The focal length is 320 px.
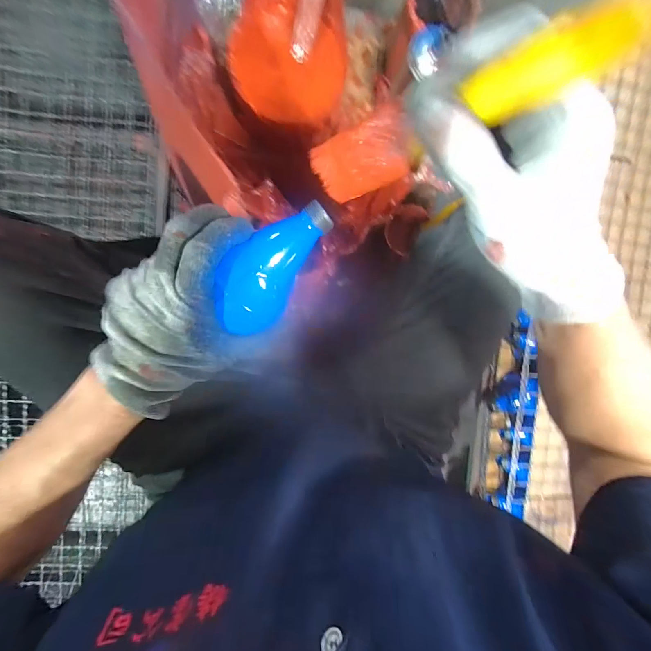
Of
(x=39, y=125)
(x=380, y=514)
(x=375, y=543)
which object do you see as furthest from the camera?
(x=39, y=125)

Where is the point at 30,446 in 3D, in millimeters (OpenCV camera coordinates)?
(-224, 92, 246)

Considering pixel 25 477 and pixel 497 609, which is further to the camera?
pixel 25 477

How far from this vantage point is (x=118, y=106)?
1.942 ft

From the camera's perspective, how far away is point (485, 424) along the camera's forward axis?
70.6cm

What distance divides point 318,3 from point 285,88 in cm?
9.7

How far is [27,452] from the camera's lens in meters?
0.244

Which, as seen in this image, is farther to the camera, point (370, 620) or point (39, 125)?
point (39, 125)

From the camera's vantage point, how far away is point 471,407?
0.719m

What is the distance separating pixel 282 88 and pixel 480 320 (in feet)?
1.354

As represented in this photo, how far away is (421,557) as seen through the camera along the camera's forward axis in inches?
7.97

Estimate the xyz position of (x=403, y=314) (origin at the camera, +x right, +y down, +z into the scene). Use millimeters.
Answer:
(106, -15, 442)

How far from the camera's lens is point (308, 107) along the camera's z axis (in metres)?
0.474

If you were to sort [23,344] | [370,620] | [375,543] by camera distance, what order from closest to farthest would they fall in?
[370,620], [375,543], [23,344]

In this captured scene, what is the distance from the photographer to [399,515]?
0.758 feet

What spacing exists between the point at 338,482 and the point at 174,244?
0.219m

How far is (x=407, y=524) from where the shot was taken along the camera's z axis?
22.5 cm

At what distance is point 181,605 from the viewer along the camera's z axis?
0.567ft

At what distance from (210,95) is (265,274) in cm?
42.7

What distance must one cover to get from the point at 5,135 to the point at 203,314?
2.243 ft

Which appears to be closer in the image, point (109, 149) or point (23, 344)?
point (23, 344)

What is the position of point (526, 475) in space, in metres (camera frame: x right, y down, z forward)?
(0.390, 0.290, 0.627)

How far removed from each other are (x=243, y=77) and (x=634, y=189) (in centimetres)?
73.1
